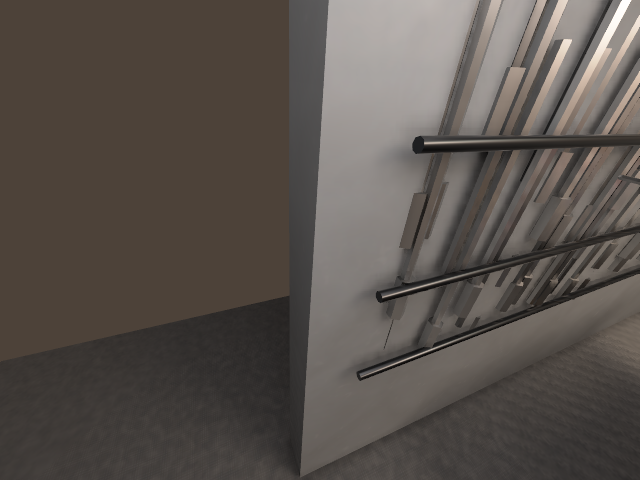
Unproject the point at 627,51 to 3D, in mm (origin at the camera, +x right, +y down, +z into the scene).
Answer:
(628, -385, 518)

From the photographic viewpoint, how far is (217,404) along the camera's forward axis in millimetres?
1381

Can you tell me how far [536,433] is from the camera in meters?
1.359

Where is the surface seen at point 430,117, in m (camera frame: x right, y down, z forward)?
(0.186, -0.207, 0.427)

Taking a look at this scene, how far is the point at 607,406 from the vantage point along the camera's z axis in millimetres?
1503

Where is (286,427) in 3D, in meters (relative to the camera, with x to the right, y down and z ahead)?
(-0.173, 0.969, 1.310)

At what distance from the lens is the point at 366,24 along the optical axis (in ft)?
1.058

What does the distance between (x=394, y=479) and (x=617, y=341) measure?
2.078 m

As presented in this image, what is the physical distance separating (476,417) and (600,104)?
1556 mm

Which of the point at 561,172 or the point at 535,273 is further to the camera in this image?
the point at 535,273

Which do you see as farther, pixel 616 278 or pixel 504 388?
pixel 504 388

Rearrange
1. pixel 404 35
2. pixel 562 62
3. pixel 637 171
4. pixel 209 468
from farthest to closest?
pixel 209 468 → pixel 637 171 → pixel 562 62 → pixel 404 35

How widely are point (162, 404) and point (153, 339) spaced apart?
1.547 ft

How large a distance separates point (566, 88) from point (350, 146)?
1.578ft

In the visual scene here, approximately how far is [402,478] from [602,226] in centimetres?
132.9

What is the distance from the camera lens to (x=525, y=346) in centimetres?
141.2

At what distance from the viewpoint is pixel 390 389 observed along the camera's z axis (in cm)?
100.0

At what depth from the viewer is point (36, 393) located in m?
1.371

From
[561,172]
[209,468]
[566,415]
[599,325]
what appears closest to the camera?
[561,172]

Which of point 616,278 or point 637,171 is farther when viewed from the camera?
point 616,278

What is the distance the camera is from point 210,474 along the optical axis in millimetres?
1139

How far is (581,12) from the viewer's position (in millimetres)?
430

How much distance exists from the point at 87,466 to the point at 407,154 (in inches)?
71.12
